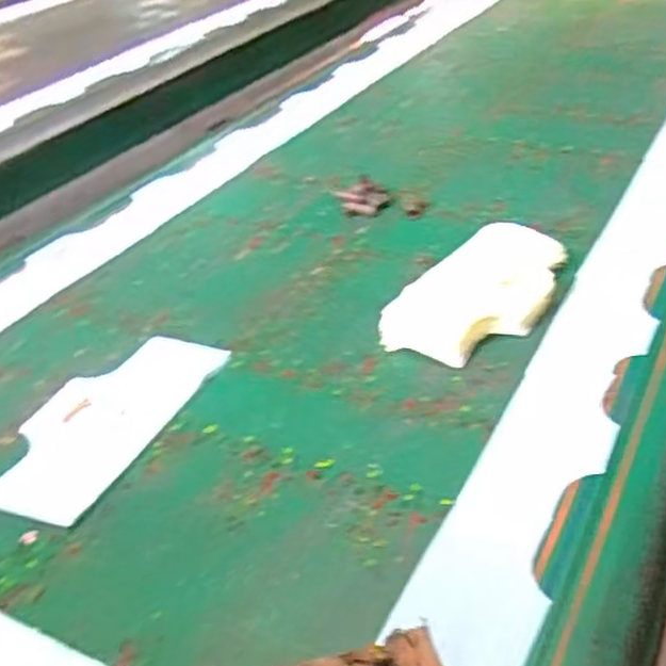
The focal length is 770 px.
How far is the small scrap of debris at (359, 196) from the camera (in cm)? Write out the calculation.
Edge pixels: (342, 210), (385, 187)
Physical span ≈ 9.1 cm
Span in pixels = sqrt((385 - 342)^2 + (210 - 187)^2) = 49 px
Depth = focal length * physical span / span in pixels = 770 * 9.1 / 49 = 143.0 cm
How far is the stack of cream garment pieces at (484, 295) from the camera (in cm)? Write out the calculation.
Edge pixels: (390, 352), (545, 234)
Physical span ≈ 28.8 cm
Span in pixels = sqrt((545 - 390)^2 + (352 - 234)^2) = 195 px
Depth = focal length * physical span / span in pixels = 770 * 28.8 / 195 = 113.7 cm
